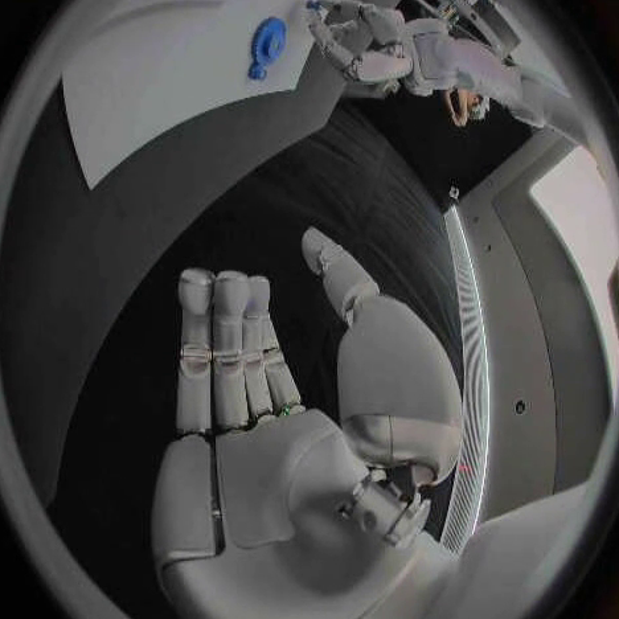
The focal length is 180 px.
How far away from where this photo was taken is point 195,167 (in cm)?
20.3

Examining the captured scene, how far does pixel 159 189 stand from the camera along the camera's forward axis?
0.534 ft

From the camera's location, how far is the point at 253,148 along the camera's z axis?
31.9 centimetres

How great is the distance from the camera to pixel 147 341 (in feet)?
0.69

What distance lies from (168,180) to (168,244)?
109 millimetres

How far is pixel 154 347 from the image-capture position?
0.22 meters

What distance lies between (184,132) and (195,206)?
136 mm

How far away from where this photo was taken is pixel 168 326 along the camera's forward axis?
0.24 m

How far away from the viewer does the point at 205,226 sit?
0.30m

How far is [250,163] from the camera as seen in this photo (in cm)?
35.2

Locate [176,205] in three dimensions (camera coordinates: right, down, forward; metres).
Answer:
(-0.211, -0.132, 0.215)

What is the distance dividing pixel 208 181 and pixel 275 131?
0.691 ft

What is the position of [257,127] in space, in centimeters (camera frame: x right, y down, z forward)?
(-10.4, -29.5, 27.7)

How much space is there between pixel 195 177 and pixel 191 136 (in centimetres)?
6.7

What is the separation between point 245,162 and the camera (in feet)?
1.08

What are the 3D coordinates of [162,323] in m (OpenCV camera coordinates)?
(-0.243, 0.019, 0.232)
